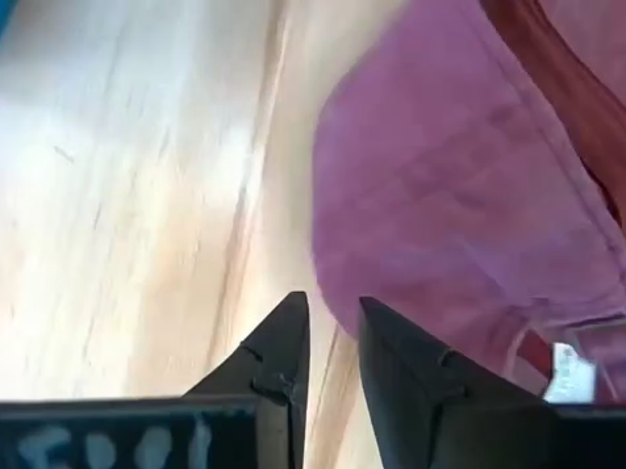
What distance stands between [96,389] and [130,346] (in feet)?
0.07

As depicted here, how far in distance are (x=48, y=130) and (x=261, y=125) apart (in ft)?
0.26

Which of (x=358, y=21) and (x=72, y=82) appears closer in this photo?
(x=72, y=82)

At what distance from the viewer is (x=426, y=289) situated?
0.20 m

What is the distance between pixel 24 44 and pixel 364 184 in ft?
0.45

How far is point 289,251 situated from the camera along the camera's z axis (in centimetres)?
18.3

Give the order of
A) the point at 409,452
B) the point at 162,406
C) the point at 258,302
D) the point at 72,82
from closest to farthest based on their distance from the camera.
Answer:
the point at 162,406
the point at 409,452
the point at 72,82
the point at 258,302

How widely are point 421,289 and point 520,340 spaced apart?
0.188 feet

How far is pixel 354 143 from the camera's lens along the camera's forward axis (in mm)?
185

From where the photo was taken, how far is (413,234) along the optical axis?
0.634 ft

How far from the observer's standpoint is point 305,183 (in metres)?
0.18

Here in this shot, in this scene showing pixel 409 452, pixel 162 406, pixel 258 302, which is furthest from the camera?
pixel 258 302

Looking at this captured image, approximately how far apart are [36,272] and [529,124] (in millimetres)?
214

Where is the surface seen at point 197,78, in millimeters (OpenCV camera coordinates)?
(-45, -61, 165)

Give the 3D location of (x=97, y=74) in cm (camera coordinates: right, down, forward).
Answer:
(-7.9, -5.9, 15.3)

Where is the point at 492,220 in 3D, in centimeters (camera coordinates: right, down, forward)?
(8.2, -0.7, 19.6)

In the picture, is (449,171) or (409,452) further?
(449,171)

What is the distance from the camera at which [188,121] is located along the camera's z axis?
6.51 inches

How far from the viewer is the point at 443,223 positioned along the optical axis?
0.19 metres

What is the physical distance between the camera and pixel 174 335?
6.74 inches

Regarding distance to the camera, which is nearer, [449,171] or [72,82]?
[72,82]

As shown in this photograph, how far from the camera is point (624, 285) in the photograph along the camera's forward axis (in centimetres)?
20.5

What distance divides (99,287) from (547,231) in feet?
0.64
